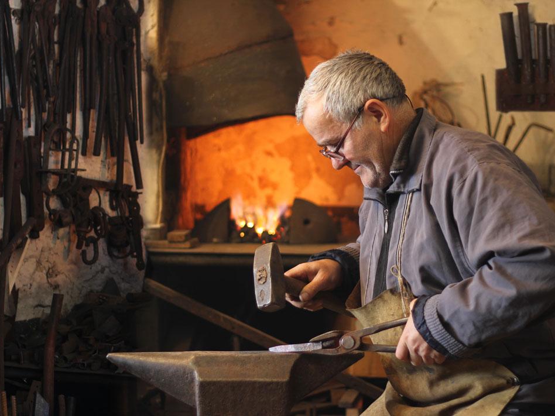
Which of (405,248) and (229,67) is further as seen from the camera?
(229,67)

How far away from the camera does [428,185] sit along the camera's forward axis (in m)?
1.95

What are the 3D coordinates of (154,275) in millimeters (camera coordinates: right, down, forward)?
(-894, 488, 4955)

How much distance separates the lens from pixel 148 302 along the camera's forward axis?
14.5ft

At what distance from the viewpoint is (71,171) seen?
12.7ft

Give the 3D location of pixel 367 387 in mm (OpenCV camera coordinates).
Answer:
(587, 1163, 4433)

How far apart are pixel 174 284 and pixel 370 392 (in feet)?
5.38

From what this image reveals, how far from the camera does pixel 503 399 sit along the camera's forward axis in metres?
1.85

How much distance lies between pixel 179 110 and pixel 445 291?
12.9 feet

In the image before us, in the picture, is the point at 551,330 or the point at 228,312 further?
the point at 228,312

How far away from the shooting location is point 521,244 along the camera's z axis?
1.62 meters

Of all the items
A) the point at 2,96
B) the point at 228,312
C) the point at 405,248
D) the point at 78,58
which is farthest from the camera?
the point at 228,312

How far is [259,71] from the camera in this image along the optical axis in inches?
208

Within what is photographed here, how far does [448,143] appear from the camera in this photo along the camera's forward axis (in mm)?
1944

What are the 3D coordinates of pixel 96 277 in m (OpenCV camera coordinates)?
(-1.16, 0.45, 4.38)

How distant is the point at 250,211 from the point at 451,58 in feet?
6.72

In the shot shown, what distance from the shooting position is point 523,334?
1829 mm

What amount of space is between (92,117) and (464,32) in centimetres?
300

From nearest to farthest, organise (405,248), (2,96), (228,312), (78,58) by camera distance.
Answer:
(405,248) < (2,96) < (78,58) < (228,312)

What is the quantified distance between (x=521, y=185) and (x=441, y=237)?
285 mm

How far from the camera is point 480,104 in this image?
5.38m

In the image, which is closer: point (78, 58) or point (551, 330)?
point (551, 330)

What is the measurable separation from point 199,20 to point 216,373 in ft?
13.2
